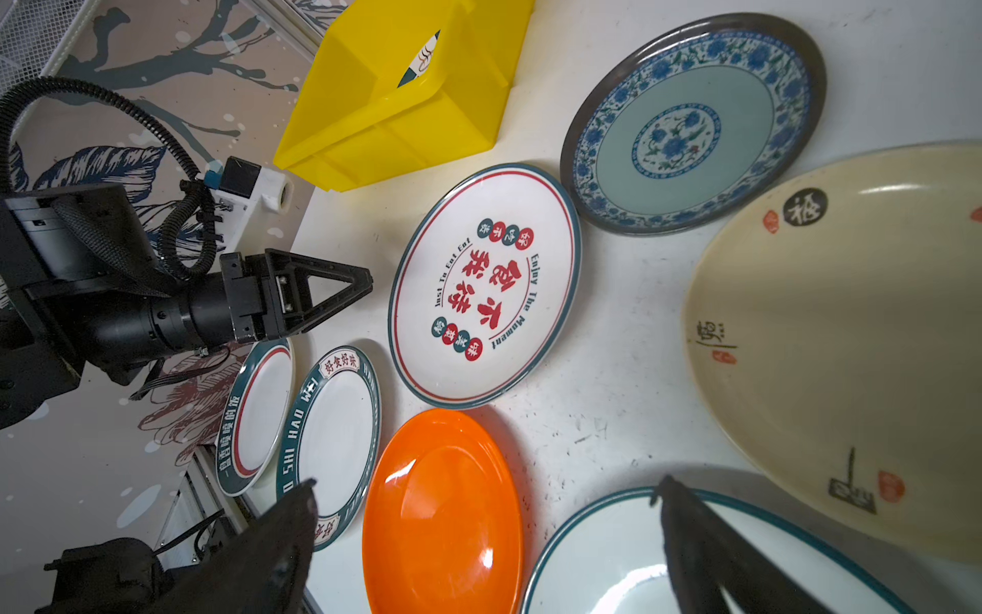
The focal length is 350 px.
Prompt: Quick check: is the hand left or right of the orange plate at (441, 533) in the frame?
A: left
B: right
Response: B

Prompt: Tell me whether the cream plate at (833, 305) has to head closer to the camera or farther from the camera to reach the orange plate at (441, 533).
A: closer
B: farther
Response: B

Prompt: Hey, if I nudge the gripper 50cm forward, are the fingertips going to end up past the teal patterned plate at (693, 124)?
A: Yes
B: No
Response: A

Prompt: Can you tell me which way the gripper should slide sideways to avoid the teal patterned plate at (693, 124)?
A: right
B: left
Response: B

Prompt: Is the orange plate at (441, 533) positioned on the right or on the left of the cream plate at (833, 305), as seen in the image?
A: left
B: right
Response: A

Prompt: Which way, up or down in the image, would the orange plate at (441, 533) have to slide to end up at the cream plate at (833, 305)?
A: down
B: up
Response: B

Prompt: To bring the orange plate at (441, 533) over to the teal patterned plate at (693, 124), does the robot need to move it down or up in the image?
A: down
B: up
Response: B

